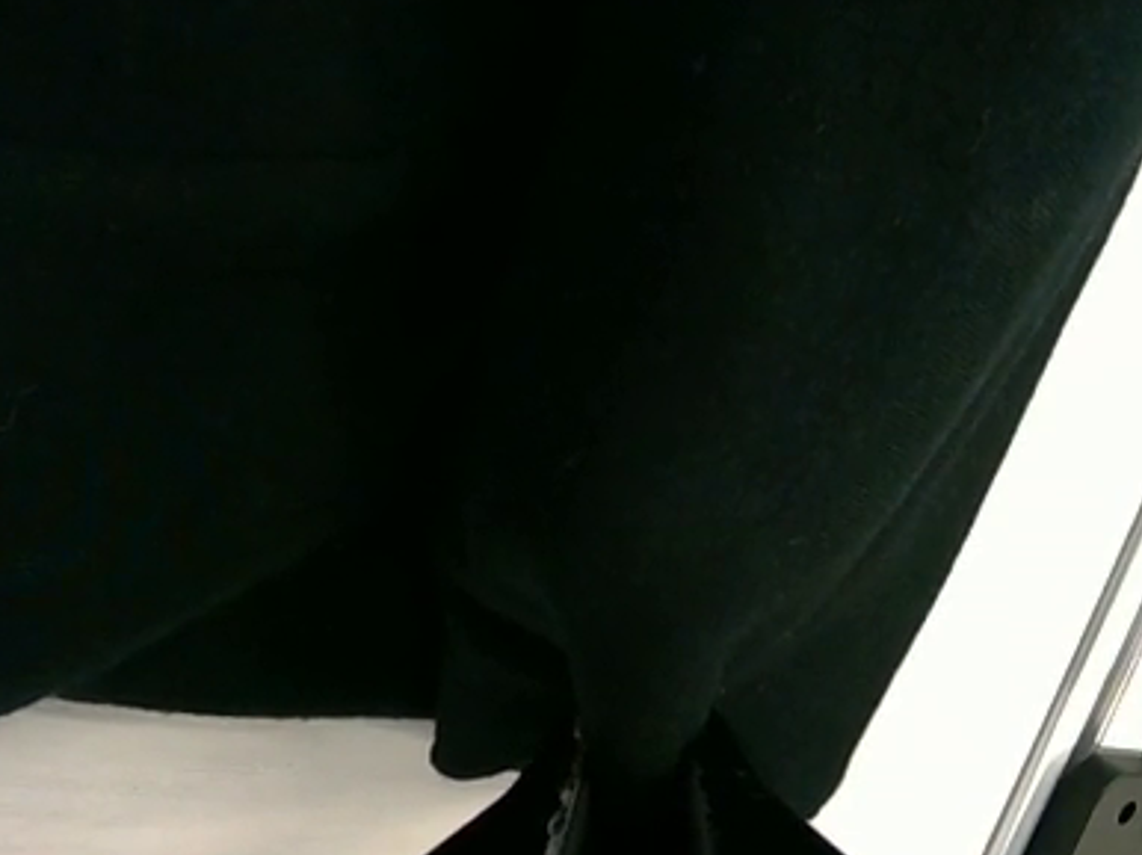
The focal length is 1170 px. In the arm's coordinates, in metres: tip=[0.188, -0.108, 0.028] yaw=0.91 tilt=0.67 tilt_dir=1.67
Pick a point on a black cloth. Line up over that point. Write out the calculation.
Black cloth: pixel (489, 300)
Going straight down, the gripper lands at: (555, 649)
Gap right in the picture ≈ -0.006 m
Gap up in the picture ≈ 0.051 m
Picture right, in the arm's axes = (cos(yaw), sin(yaw)) = (cos(0.91), sin(0.91)) = (0.614, 0.790)
Picture up, in the arm's axes = (-sin(yaw), cos(yaw)) = (-0.790, 0.614)
Move = gap right × picture right + gap up × picture up = -0.006 × (0.614, 0.790) + 0.051 × (-0.790, 0.614) = (-0.044, 0.027) m
New position = tip + move = (0.188, -0.108) + (-0.044, 0.027) = (0.144, -0.081) m
Distance to move = √((-0.044)² + 0.027²) = 0.052 m
Lined up before moving (within 0.02 m)? 0.052 ≥ 0.02, so no
